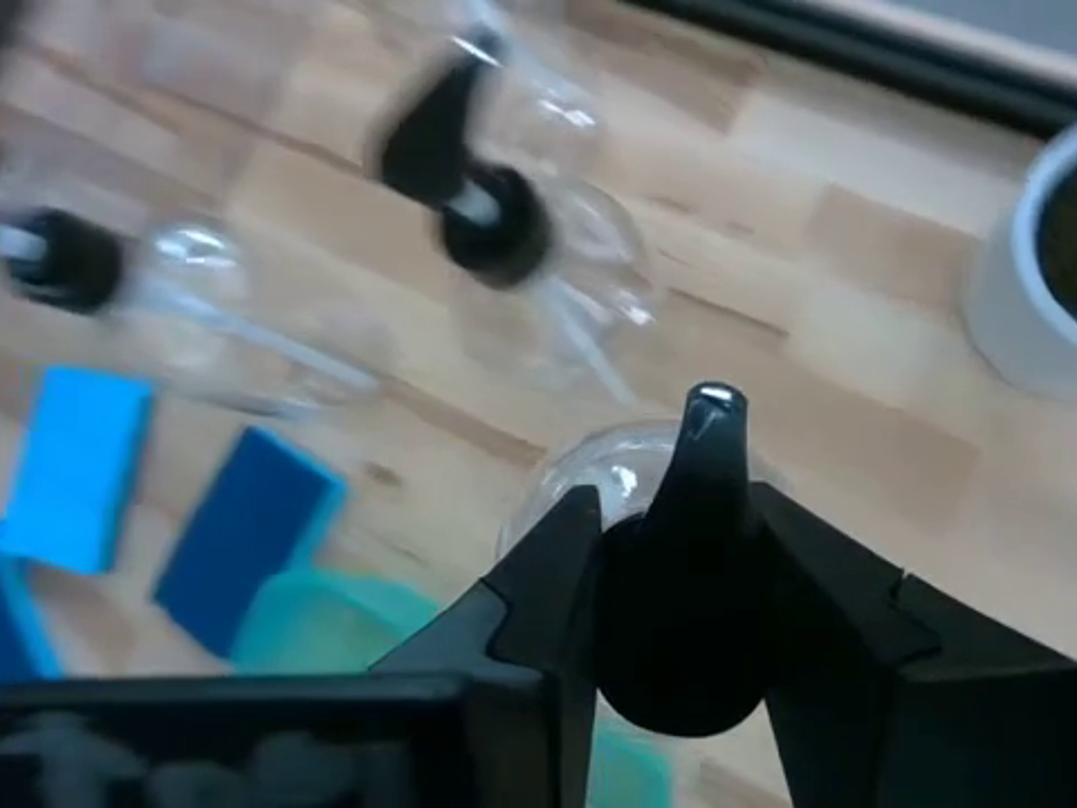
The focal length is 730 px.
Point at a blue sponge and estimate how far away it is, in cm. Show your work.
Pixel: (270, 503)
Endpoints: (192, 635), (301, 454)
Size in pixels = sqrt((301 - 192)^2 + (635 - 454)^2) = 211 px
Real size: about 10.6 cm
Distance from the camera = focal length * real size / size in pixels = 730 * 10.6 / 211 = 36.7 cm
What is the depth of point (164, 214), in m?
0.419
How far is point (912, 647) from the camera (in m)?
0.062
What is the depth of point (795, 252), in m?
0.344
